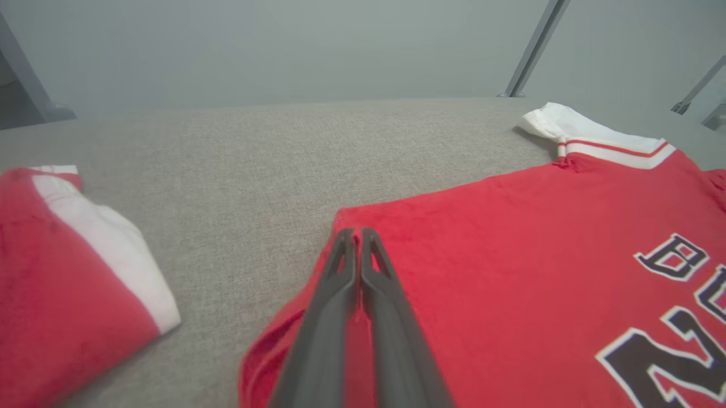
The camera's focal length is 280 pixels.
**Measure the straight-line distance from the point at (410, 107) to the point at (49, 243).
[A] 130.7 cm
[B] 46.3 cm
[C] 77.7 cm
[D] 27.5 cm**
D

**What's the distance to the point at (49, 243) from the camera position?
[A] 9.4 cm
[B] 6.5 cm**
A

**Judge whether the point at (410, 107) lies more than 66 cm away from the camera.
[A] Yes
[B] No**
B

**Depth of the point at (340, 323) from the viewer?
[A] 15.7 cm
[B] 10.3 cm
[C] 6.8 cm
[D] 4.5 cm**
C

